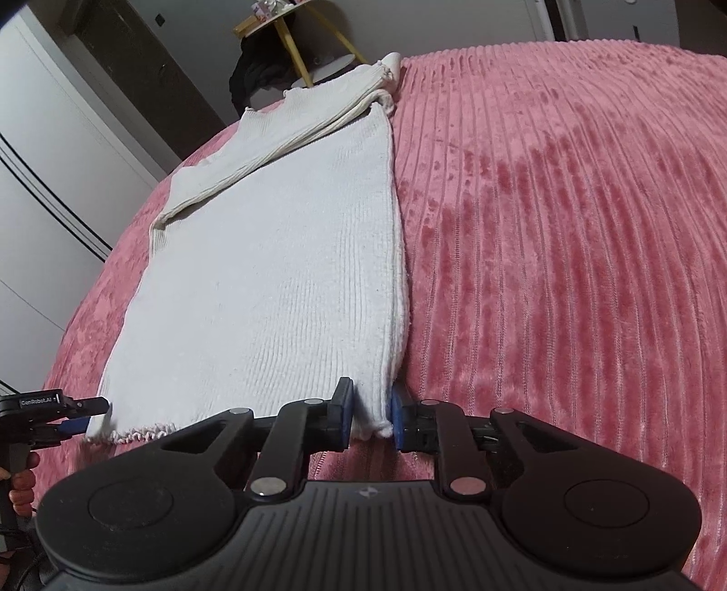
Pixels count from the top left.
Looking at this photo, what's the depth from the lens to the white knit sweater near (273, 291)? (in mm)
~243 millimeters.
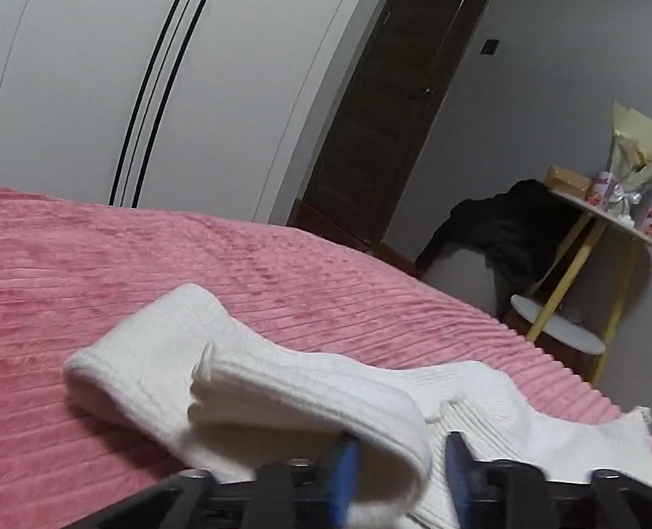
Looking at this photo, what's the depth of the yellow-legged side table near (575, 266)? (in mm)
~1308 millimeters.
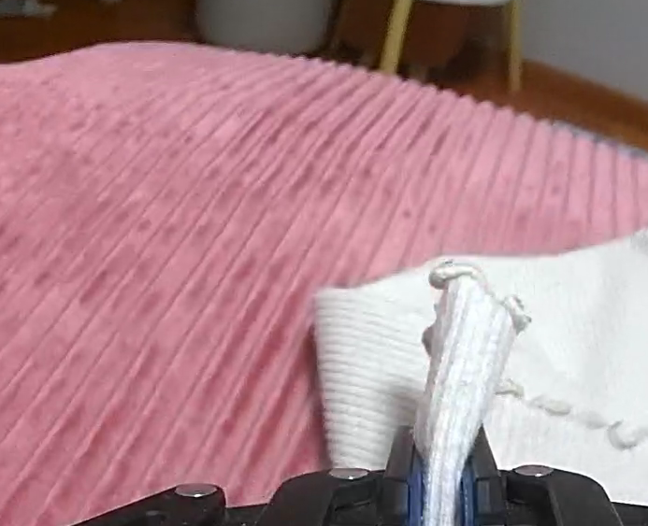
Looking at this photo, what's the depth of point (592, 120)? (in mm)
~1585 millimeters.
